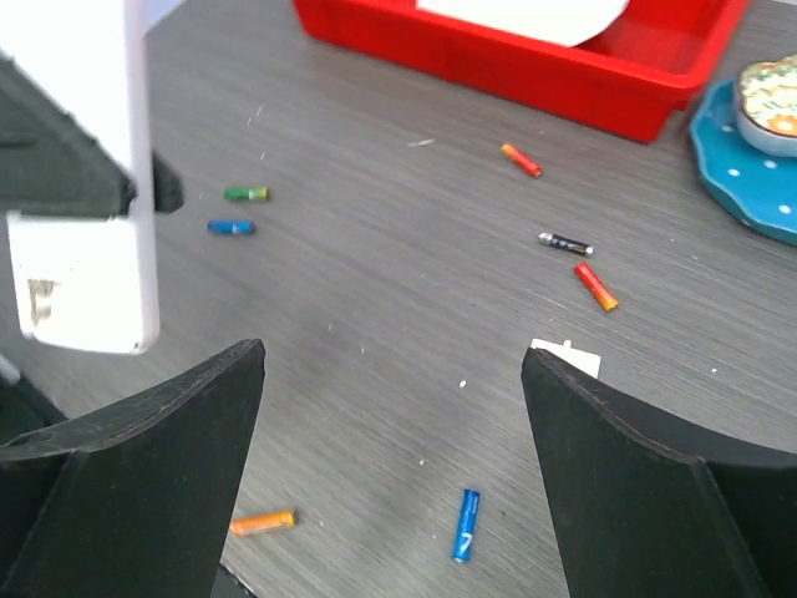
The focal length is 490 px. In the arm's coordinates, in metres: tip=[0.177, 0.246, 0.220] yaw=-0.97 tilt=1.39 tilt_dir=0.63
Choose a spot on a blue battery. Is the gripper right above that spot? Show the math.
Blue battery: at (471, 498)
Where the gripper would land: (449, 474)
Offset right in the picture: about 0.013 m
Offset up in the picture: about -0.016 m
Picture right, in the arm's axes = (cos(yaw), sin(yaw)) = (cos(-0.97), sin(-0.97)) = (0.565, -0.825)
Picture up, in the arm's axes = (-sin(yaw), cos(yaw)) = (0.825, 0.565)
Move = offset right * picture right + offset up * picture up = 0.013 * (0.565, -0.825) + (-0.016) * (0.825, 0.565) = (-0.006, -0.020) m
Goal = tip + move = (0.177, 0.246) + (-0.006, -0.020) = (0.171, 0.226) m
Length of the move = sqrt((-0.006)^2 + (-0.020)^2) = 0.021 m
Lined up (within 0.02 m)? 0.021 >= 0.02, so no
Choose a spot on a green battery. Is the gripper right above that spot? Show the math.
Green battery: at (237, 193)
Where the gripper would land: (449, 474)
Offset right in the picture: about -0.186 m
Offset up in the picture: about 0.251 m
Picture right, in the arm's axes = (cos(yaw), sin(yaw)) = (cos(-0.97), sin(-0.97)) = (0.565, -0.825)
Picture up, in the arm's axes = (-sin(yaw), cos(yaw)) = (0.825, 0.565)
Move = offset right * picture right + offset up * picture up = -0.186 * (0.565, -0.825) + 0.251 * (0.825, 0.565) = (0.102, 0.295) m
Goal = tip + move = (0.177, 0.246) + (0.102, 0.295) = (0.279, 0.541) m
Length of the move = sqrt(0.102^2 + 0.295^2) = 0.312 m
Lined up (within 0.02 m)? 0.312 >= 0.02, so no
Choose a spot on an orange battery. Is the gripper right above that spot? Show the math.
Orange battery: at (585, 273)
Where the gripper would land: (449, 474)
Offset right in the picture: about 0.110 m
Offset up in the picture: about 0.141 m
Picture right, in the arm's axes = (cos(yaw), sin(yaw)) = (cos(-0.97), sin(-0.97)) = (0.565, -0.825)
Picture up, in the arm's axes = (-sin(yaw), cos(yaw)) = (0.825, 0.565)
Move = offset right * picture right + offset up * picture up = 0.110 * (0.565, -0.825) + 0.141 * (0.825, 0.565) = (0.178, -0.011) m
Goal = tip + move = (0.177, 0.246) + (0.178, -0.011) = (0.355, 0.235) m
Length of the move = sqrt(0.178^2 + (-0.011)^2) = 0.178 m
Lined up (within 0.02 m)? 0.178 >= 0.02, so no
